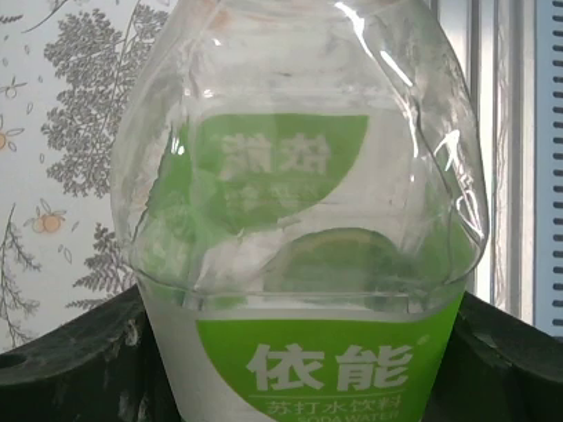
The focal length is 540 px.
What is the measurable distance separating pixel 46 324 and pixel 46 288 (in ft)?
0.070

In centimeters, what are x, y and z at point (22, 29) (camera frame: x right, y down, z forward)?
(-16.5, -11.6, 34.3)

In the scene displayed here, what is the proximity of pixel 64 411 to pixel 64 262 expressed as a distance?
11.29 inches

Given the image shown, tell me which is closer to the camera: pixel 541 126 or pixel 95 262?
pixel 95 262

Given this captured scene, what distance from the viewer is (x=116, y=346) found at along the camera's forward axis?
85mm

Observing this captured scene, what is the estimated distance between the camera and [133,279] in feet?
1.098

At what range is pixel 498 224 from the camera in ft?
1.164

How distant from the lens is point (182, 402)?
99 mm

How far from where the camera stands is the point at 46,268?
332mm

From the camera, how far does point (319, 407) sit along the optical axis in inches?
3.64

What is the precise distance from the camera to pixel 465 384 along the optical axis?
3.34 inches

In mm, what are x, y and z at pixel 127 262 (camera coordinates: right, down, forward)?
(-94, 32, 336)

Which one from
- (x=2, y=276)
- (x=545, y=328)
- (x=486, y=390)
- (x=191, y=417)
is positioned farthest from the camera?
(x=545, y=328)

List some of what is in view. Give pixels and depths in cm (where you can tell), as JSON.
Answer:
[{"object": "clear bottle", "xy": [304, 206]}, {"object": "green label", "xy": [316, 381], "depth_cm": 8.8}, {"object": "aluminium rail", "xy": [496, 138], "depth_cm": 36.0}]

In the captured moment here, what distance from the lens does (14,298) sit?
0.329m

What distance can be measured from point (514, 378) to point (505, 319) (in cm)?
3.0

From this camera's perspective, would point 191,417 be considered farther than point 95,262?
No

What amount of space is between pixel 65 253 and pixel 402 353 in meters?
0.290
